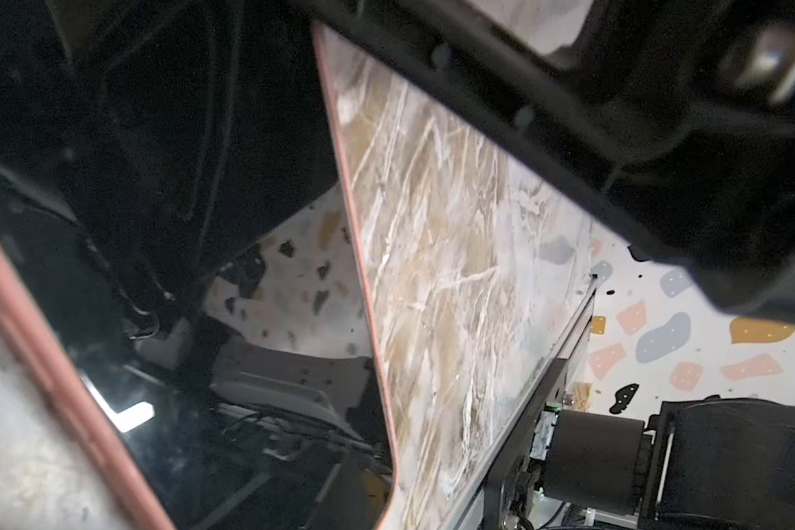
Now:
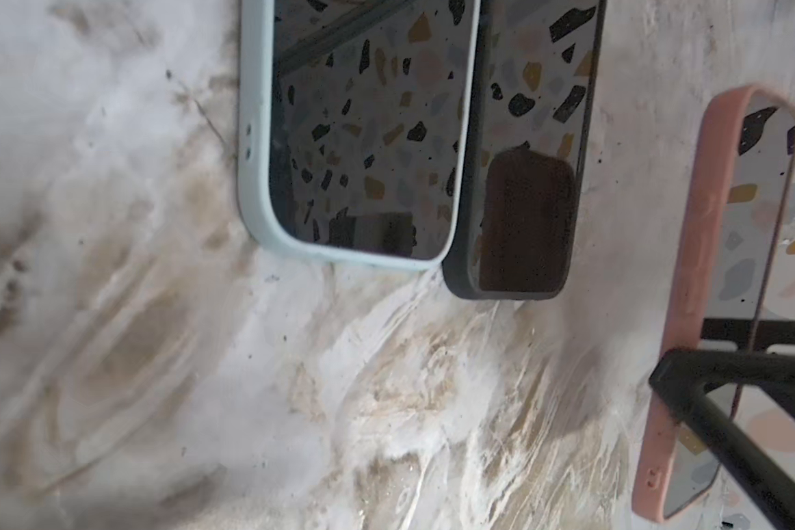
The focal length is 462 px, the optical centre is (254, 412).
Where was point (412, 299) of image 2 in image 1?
out of view
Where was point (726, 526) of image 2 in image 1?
[592, 278]
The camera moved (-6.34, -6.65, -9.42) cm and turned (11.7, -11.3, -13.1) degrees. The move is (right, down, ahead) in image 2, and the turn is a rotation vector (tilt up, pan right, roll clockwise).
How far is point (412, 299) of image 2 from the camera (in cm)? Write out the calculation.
Same point in image 1: out of view, so can't triangulate
Estimated depth ≈ 15.0 cm
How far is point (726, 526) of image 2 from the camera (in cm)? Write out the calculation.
Same point in image 1: (592, 278)
Lens distortion: small, but non-square pixels can throw off triangulation
Estimated depth ≈ 54.4 cm
